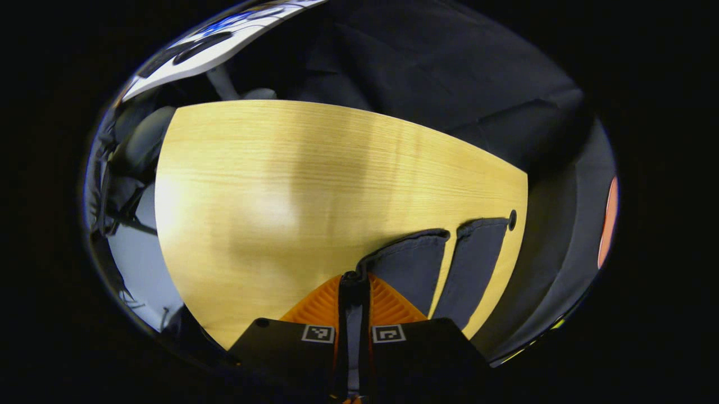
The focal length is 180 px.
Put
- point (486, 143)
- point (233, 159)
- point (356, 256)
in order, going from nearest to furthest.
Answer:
point (233, 159) → point (356, 256) → point (486, 143)

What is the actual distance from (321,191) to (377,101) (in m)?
0.68

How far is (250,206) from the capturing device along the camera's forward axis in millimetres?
147

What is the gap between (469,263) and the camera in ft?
0.86

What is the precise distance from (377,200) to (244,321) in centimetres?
25.5

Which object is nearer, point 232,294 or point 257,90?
point 232,294

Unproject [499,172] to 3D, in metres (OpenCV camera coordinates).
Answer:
(0.271, -0.070, 0.261)

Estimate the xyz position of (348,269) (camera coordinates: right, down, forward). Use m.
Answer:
(-0.011, 0.081, 0.186)

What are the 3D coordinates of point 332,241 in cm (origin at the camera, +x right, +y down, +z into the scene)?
(-2.6, 4.2, 17.6)

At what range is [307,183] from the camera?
162mm

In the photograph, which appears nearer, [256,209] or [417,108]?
[256,209]

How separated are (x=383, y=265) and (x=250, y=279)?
0.504 ft

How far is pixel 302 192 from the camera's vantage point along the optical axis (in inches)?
6.37

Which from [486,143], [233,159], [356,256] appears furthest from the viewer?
[486,143]

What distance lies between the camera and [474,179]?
0.773 feet

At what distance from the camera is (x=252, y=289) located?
0.512 feet

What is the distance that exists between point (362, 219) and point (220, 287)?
0.19 meters

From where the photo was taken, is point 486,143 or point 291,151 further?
point 486,143

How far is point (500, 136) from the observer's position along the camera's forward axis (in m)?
0.43

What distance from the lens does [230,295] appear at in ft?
0.48

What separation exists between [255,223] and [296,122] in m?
0.12

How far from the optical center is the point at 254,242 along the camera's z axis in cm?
15.2

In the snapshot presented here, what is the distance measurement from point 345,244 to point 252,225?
0.316ft
